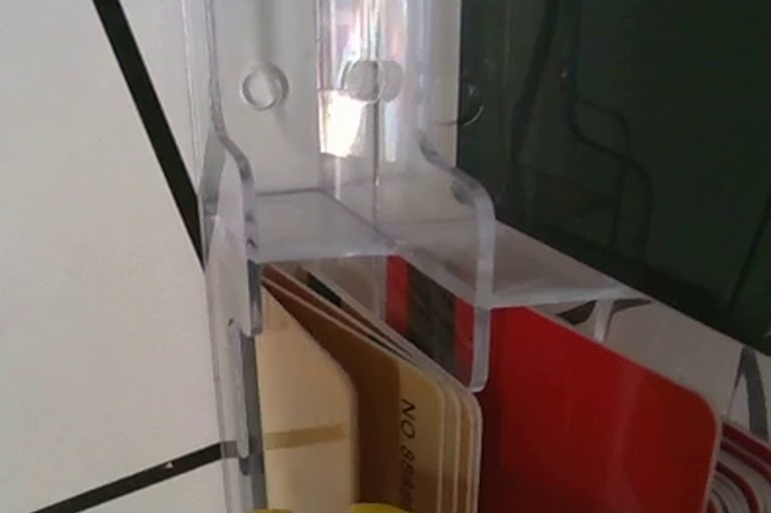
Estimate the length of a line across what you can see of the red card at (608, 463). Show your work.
Real size: about 2.7 cm
Edges: (484, 415), (705, 501)
Size in the image = sqrt((705 - 484)^2 + (501 - 415)^2) = 237 px
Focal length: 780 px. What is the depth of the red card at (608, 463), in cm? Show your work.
Distance = focal length * real size / size in the image = 780 * 2.7 / 237 = 8.9 cm
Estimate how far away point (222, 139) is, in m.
0.129
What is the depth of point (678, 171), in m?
0.073
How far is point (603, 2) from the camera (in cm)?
7.6
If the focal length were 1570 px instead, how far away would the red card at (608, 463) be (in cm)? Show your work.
Distance = focal length * real size / size in the image = 1570 * 2.7 / 237 = 17.9 cm
